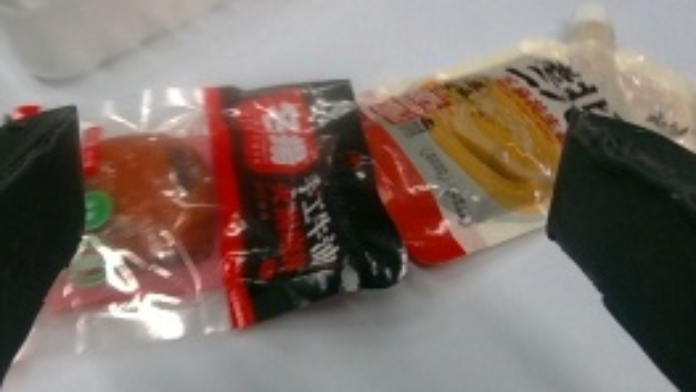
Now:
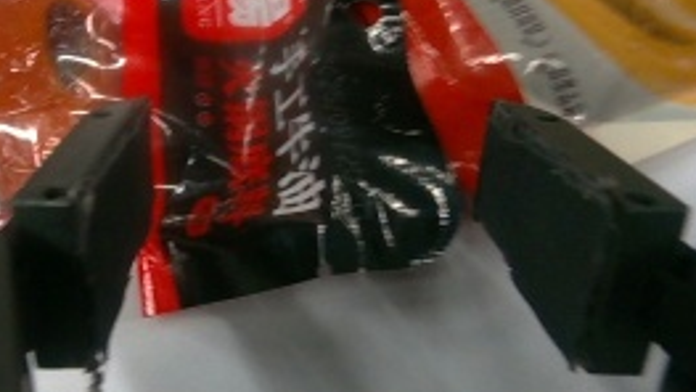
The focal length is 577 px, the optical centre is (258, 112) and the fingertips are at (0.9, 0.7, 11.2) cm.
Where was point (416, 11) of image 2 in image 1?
[379, 160]
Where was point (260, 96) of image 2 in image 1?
[295, 204]
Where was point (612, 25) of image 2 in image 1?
[482, 170]
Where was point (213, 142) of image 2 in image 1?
[270, 229]
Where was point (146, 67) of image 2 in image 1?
[226, 186]
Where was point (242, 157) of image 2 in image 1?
[287, 238]
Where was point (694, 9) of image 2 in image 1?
[523, 164]
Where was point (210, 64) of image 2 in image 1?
[263, 186]
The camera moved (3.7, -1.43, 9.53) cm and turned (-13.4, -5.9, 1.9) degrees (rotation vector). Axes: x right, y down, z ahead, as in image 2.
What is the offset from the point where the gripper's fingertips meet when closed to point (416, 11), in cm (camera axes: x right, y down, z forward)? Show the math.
In image 1: (379, 160)
Lens distortion: small
Corrected for the turn = (379, 160) rotated by (13.4, 5.9, -1.9) degrees = (444, 18)
Disparity in x = 444 - 416 = 28 px
Pixels from centre = 444 - 258 = 186 px
Depth = (focal length * move right - pixels from centre * move ahead) / disparity = (577 * 3.7 - 186 * 9.53) / 28 = (2134.9 - 1772.58) / 28 = 362.32 / 28 = 12.9 cm
Right of the camera = (x - centre x) * depth / focal length = (416 - 258) * 12.9 / 577 = 3.5 cm
Down from the camera = (y - centre y) * depth / focal length = (11 - 112) * 12.9 / 577 = -2.3 cm
Offset = (right, down, depth) - fingertips = (3.5, -2.3, 12.9) - (0.9, 0.7, 11.2) = (2.6, -3.0, 1.7) cm
If I closed now, would that point be between the fingertips? no
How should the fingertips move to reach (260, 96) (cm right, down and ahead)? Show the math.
In image 1: (295, 204)
Lens distortion: small
Corrected for the turn = (295, 204) rotated by (13.4, 5.9, -1.9) degrees = (356, 66)
Disparity in x = 356 - 260 = 96 px
Pixels from centre = 356 - 258 = 98 px
Depth = (focal length * move right - pixels from centre * move ahead) / disparity = (577 * 3.7 - 98 * 9.53) / 96 = (2134.9 - 933.94) / 96 = 1200.96 / 96 = 12.5 cm
Right of the camera = (x - centre x) * depth / focal length = (260 - 258) * 12.5 / 577 = 0.0 cm
Down from the camera = (y - centre y) * depth / focal length = (96 - 112) * 12.5 / 577 = -0.3 cm
Offset = (right, down, depth) - fingertips = (0.0, -0.3, 12.5) - (0.9, 0.7, 11.2) = (-0.9, -1.0, 1.3) cm
If I closed now, would that point be between the fingertips? no
